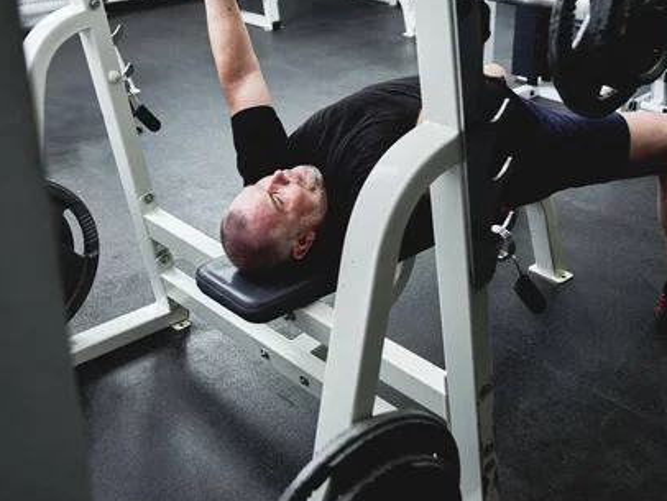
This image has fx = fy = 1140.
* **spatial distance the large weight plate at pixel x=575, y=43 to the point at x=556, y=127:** 0.92 meters
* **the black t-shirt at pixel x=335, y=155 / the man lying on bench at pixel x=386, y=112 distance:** 0.18 meters
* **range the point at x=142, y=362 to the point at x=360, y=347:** 1.47 meters
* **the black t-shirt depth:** 3.02 meters
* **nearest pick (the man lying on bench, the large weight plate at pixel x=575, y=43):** The large weight plate
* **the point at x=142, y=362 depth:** 3.62 meters
